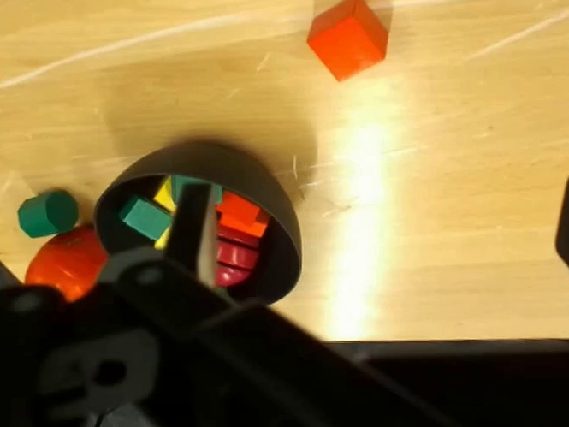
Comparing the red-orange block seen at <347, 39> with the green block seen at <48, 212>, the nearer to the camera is the red-orange block.
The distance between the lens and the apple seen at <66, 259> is 603 mm.
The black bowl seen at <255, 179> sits 486 mm from the camera.
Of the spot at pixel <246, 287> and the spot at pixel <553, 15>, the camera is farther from the spot at pixel <246, 287>.
